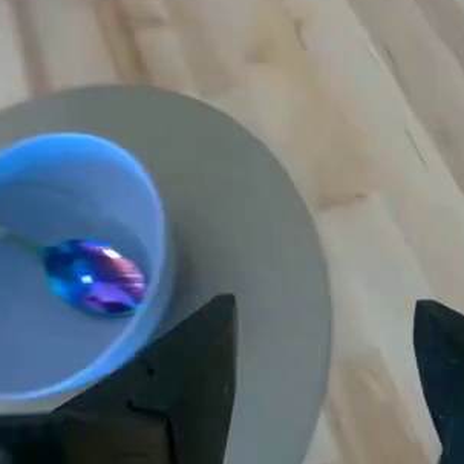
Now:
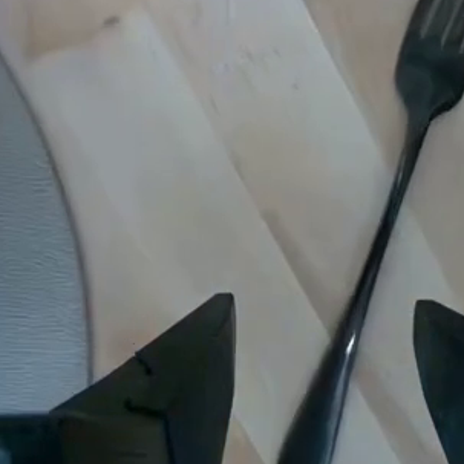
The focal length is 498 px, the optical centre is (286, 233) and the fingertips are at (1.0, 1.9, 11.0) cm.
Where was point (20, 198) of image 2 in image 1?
[304, 283]
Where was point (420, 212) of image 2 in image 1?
out of view
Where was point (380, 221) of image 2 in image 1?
out of view
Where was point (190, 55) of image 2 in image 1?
[400, 215]
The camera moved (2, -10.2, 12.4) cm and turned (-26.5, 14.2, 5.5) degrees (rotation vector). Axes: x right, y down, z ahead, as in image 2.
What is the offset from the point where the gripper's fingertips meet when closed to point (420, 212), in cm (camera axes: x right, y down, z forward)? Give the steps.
Same point in image 1: out of view, so can't triangulate
Estimated depth ≈ 17.8 cm
Right of the camera = (x - centre x) × depth / focal length = (420 - 286) × 17.8 / 498 = 4.8 cm
Down from the camera = (y - centre y) × depth / focal length = (212 - 233) × 17.8 / 498 = -0.8 cm
From the fingertips = (right, down, depth) - fingertips = (4.8, -0.8, 17.8) - (1.0, 1.9, 11.0) = (3.8, -2.7, 6.8) cm
Between the fingers? no
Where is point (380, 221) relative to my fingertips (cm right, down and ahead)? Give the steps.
Same point in image 1: out of view, so can't triangulate
Estimated depth ≈ 17.7 cm
Right of the camera = (x - centre x) × depth / focal length = (380 - 286) × 17.7 / 498 = 3.3 cm
Down from the camera = (y - centre y) × depth / focal length = (221 - 233) × 17.7 / 498 = -0.4 cm
From the fingertips = (right, down, depth) - fingertips = (3.3, -0.4, 17.7) - (1.0, 1.9, 11.0) = (2.3, -2.3, 6.7) cm
Between the fingers? no
